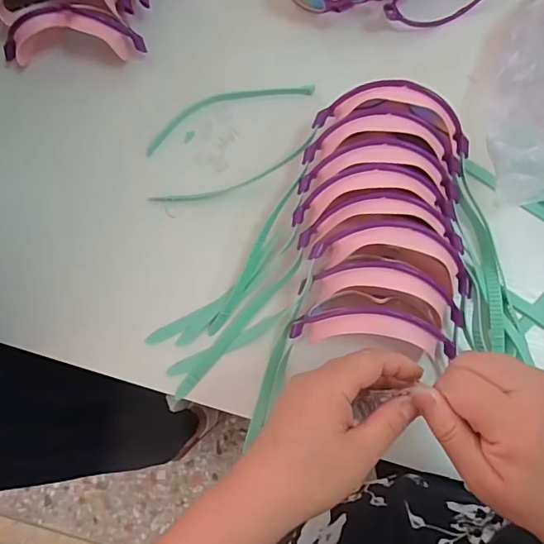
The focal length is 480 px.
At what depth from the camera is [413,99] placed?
1.518 ft

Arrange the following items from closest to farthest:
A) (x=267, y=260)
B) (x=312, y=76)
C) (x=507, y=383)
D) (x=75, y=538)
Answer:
(x=507, y=383) → (x=267, y=260) → (x=312, y=76) → (x=75, y=538)

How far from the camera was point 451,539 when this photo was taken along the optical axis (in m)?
0.335

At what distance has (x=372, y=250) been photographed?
46.4cm

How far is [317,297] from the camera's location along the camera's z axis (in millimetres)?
470

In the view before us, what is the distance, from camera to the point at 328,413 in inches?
10.87

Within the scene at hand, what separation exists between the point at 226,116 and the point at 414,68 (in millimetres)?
218

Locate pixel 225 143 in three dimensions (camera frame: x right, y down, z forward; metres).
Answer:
(-0.051, -0.141, 0.524)

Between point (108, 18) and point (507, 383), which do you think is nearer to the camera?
point (507, 383)

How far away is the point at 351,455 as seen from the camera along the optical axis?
27.7 centimetres

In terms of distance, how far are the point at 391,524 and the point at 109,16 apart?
564mm

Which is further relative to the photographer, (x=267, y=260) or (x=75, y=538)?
(x=75, y=538)

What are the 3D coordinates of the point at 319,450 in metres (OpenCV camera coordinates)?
(0.027, 0.102, 0.271)

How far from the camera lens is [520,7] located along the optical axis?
52.2 centimetres

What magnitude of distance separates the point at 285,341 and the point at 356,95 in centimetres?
25.8

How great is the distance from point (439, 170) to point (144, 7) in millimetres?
376

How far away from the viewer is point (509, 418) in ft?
0.888

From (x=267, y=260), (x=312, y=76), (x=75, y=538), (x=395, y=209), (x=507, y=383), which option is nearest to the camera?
(x=507, y=383)

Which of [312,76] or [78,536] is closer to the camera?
[312,76]

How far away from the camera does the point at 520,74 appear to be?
46.8 centimetres

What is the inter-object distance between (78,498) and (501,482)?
1189 millimetres

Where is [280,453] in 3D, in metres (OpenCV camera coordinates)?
(0.005, 0.106, 0.278)

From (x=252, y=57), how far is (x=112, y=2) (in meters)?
0.163
